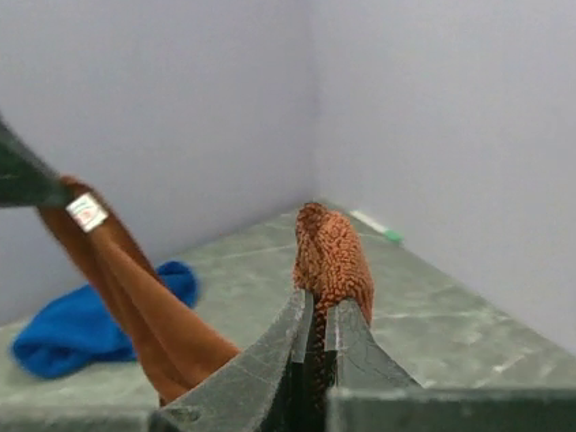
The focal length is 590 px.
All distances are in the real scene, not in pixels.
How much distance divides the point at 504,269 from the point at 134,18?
612 millimetres

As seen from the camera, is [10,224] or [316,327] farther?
[10,224]

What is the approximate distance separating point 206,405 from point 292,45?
0.96 metres

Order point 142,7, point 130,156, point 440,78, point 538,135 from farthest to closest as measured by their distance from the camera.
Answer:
point 130,156, point 142,7, point 440,78, point 538,135

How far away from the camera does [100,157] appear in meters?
0.89

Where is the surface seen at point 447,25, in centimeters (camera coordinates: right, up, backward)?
(20.3, 24.2, -73.9)

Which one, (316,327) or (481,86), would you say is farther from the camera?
(481,86)

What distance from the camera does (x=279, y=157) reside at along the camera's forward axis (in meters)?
1.07

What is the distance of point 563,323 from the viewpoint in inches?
28.42

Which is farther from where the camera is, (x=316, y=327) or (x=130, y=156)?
(x=130, y=156)

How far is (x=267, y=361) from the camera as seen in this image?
9.5 cm

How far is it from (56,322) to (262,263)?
1.013 ft

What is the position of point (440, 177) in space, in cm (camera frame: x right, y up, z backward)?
(22.2, 5.5, -84.1)

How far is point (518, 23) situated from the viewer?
0.65 m

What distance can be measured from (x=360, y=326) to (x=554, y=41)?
23.95 inches

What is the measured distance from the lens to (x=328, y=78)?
3.292 ft

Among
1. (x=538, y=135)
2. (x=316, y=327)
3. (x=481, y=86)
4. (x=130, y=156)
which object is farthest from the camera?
(x=130, y=156)

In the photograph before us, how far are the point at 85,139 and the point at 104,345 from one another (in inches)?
11.48

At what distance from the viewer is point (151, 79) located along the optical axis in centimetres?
88.6

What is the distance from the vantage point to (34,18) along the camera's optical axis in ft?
2.54

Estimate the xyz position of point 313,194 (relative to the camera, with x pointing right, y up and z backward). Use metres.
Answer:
(0.053, 0.041, -1.138)

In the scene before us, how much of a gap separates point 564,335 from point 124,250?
561mm

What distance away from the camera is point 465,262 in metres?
0.85
